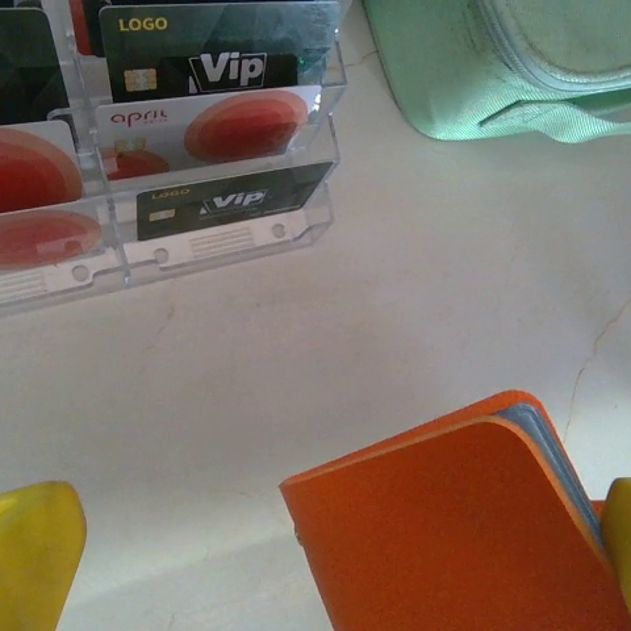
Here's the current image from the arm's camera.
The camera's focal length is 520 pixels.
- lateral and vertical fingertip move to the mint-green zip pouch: Right by 9.3 cm / up by 7.3 cm
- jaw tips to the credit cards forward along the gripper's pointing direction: 13.7 cm
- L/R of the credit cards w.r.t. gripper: Left
